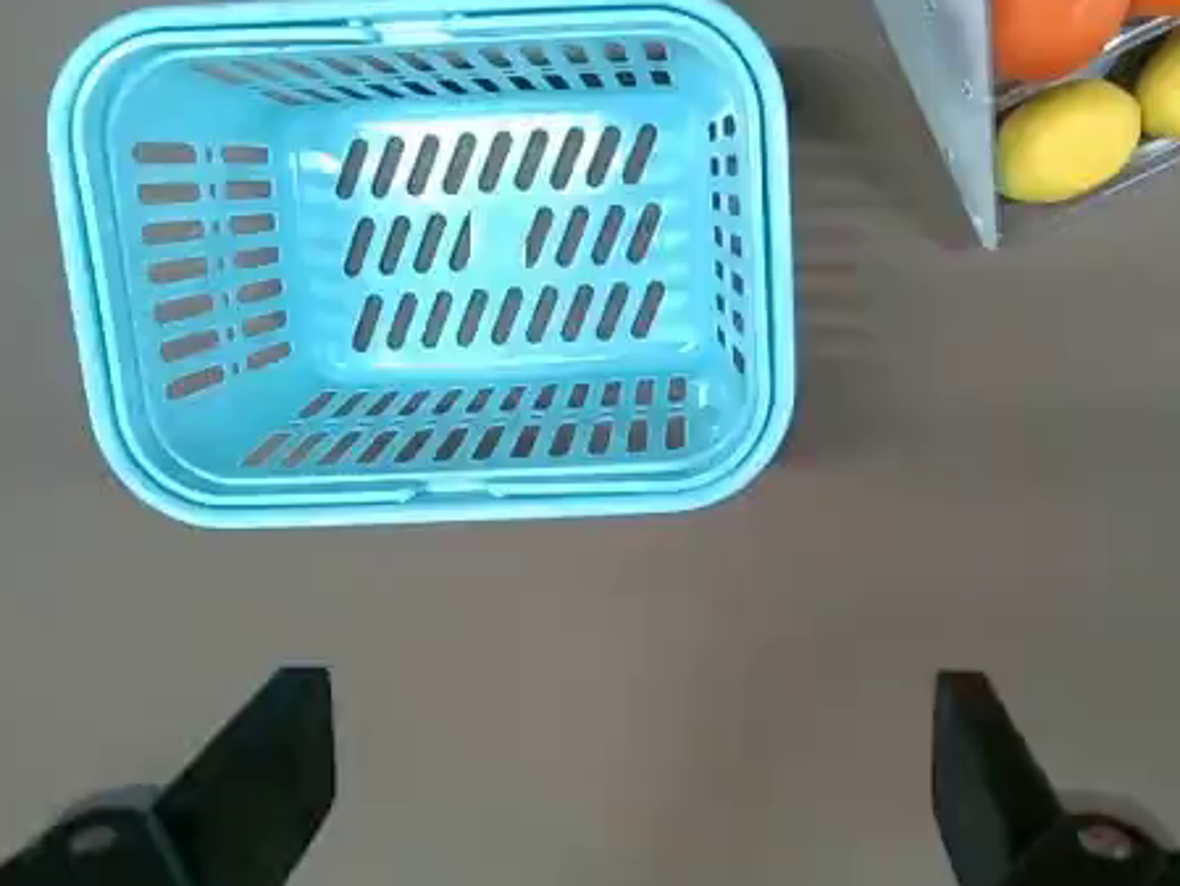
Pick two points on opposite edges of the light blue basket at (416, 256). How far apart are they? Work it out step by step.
True size ≈ 31.8 cm
Opposite edges: (69, 275), (788, 241)
Apparent size = √((788 − 69)² + (275 − 241)²) = 720 px
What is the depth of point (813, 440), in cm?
64.4
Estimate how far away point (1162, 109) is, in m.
0.57
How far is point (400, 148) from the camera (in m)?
0.61
